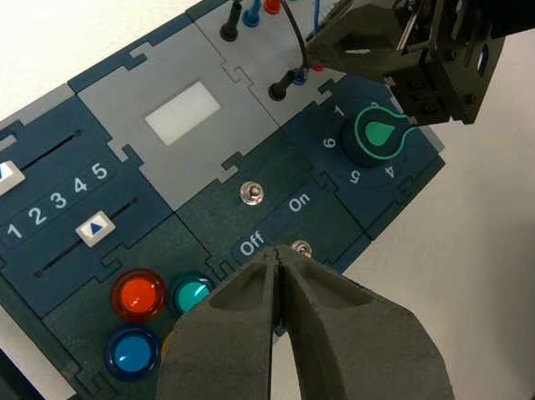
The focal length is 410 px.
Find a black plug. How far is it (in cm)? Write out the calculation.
Location: (229, 28)
Edge pixels: (227, 41), (234, 2)
Apparent span = sqrt((234 - 227)**2 + (41 - 2)**2) = 40 px
True span ~ 2.8 cm
Depth = focal length * true span / apparent span = 410 * 2.8 / 40 = 28.7 cm
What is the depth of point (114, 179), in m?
0.258
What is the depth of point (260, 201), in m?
0.282
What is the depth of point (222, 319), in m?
0.084
